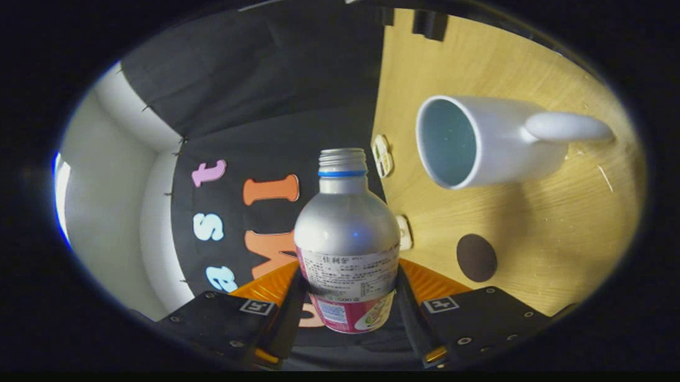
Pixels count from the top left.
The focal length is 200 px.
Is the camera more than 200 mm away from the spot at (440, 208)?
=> Yes.
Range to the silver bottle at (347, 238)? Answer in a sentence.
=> The depth is 96 mm.
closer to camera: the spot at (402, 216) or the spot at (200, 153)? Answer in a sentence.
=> The spot at (402, 216) is closest.
